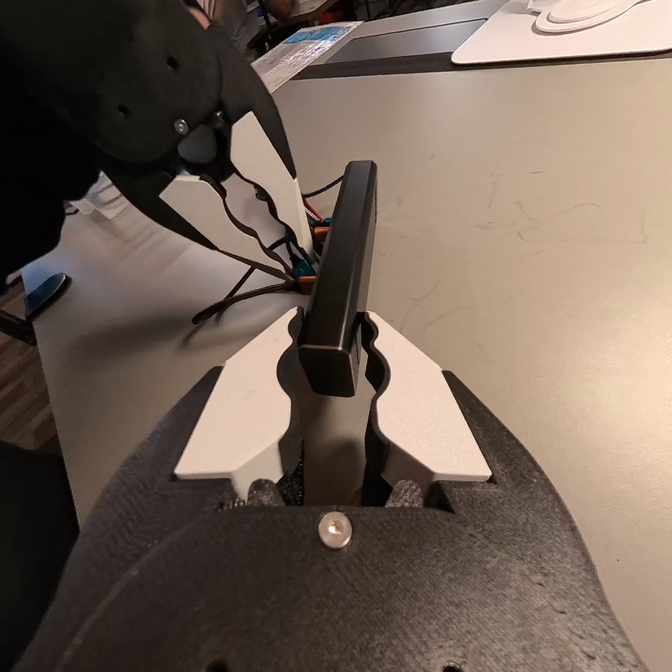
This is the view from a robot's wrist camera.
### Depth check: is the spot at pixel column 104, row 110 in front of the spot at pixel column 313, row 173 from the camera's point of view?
yes

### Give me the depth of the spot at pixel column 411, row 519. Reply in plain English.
I'd say 5.2 cm.

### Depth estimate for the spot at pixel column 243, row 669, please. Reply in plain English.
Estimated at 3.7 cm.

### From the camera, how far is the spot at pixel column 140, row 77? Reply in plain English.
Roughly 12.6 cm from the viewpoint.

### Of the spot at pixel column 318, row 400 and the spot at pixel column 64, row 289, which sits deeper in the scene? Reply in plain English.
The spot at pixel column 64, row 289.

